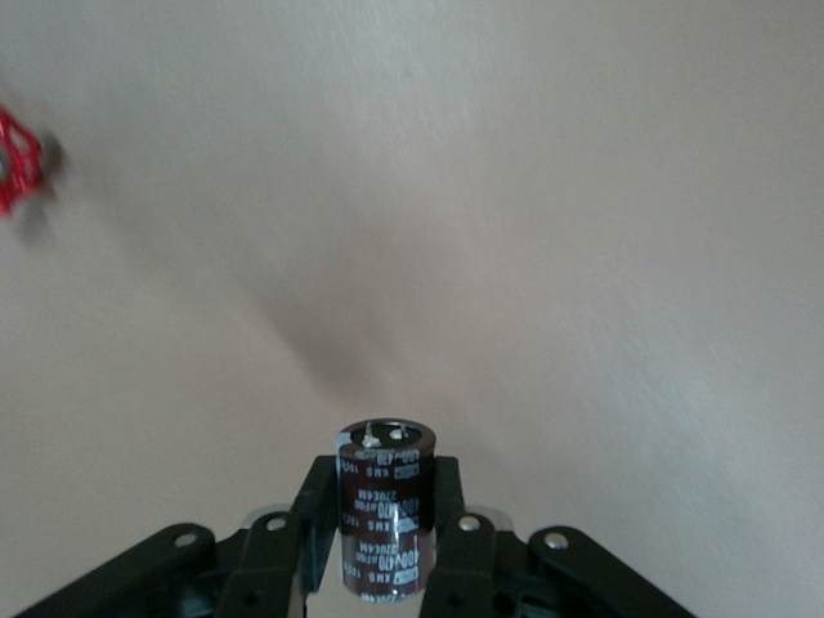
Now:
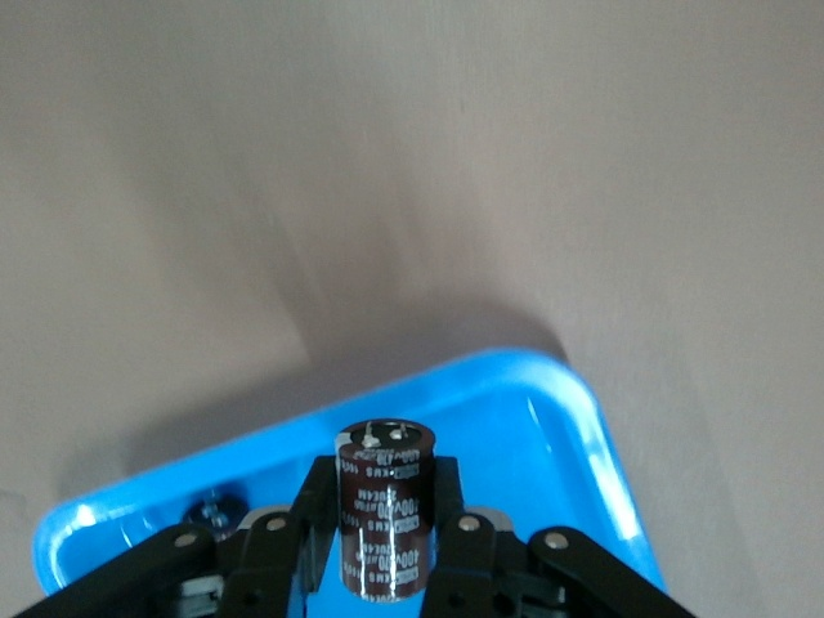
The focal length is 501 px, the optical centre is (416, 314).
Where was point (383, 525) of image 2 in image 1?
moved
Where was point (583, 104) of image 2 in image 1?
[657, 530]
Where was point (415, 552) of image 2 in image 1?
moved
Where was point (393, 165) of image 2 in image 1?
hidden
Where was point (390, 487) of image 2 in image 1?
moved
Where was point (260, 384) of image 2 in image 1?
out of view
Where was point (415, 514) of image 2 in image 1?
moved
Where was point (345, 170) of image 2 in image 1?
hidden
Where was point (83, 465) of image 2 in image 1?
out of view
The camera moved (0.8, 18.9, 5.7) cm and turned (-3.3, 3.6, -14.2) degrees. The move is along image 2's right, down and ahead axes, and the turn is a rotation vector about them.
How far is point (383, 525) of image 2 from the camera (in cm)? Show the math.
Same point in image 1: it moved, so can't triangulate
Estimated depth ≈ 14.0 cm
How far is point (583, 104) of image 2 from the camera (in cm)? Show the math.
Same point in image 1: (657, 530)
Lens distortion: small
Corrected for the turn = (657, 530) rotated by (3.3, -3.6, 14.2) degrees = (561, 538)
Disparity in y = 538 - 104 = 434 px
Pixels from centre = 538 - 314 = 224 px
Depth = (focal length × move down - pixels from centre × move ahead) / disparity = (501 × 18.9 - 224 × 5.7) / 434 = (9468.9 - 1276.8) / 434 = 8192.1 / 434 = 18.9 cm
